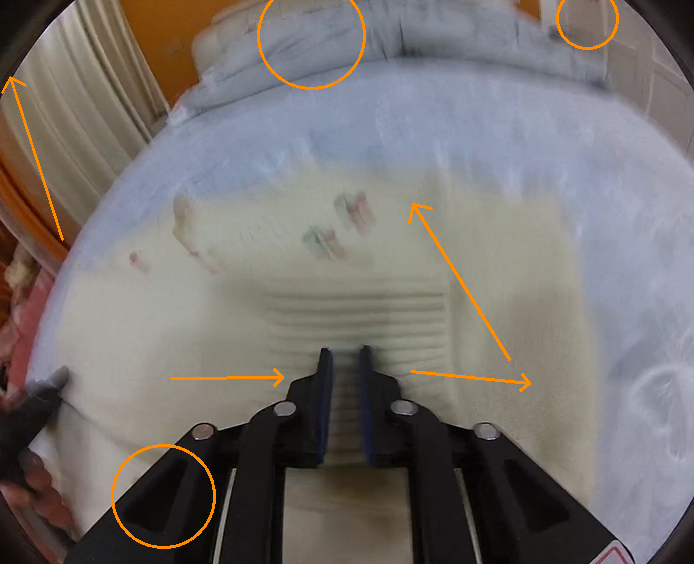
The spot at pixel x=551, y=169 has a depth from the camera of 17.8 cm.
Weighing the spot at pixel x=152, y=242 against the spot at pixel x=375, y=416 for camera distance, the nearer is the spot at pixel x=375, y=416.
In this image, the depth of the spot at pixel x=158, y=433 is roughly 13.0 cm.
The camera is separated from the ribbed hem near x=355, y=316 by 14.7 cm.
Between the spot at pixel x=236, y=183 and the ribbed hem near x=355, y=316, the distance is 22.5 cm.
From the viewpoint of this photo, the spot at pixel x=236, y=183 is 26.9 cm away.
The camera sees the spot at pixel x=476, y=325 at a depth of 12.8 cm.
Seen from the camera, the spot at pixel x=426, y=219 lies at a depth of 17.3 cm.
